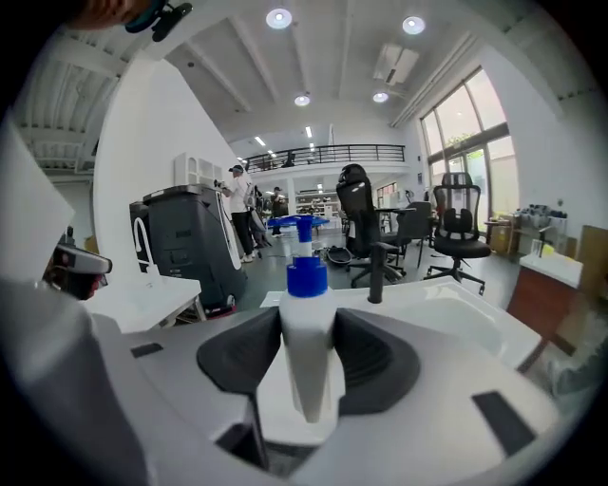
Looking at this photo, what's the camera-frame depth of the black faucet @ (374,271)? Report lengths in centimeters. 36.7 cm.
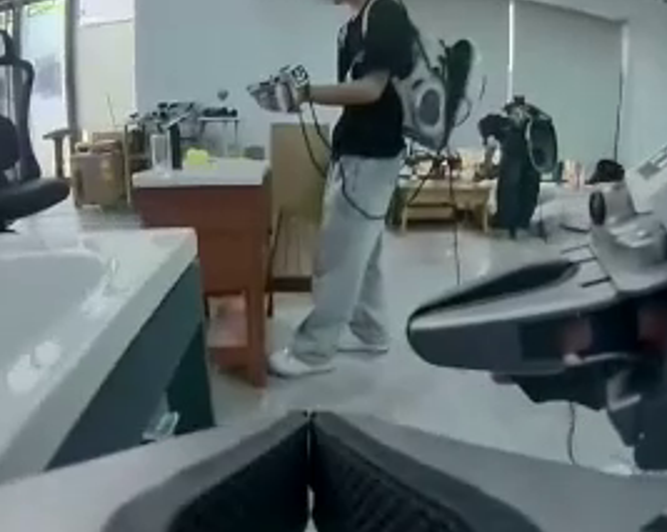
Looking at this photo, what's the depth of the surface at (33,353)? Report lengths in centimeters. 19.5 cm.
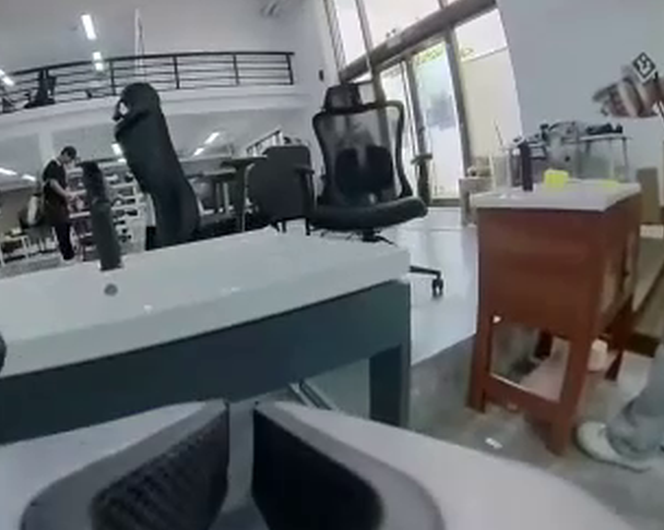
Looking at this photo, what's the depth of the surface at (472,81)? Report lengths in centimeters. 392.6 cm.
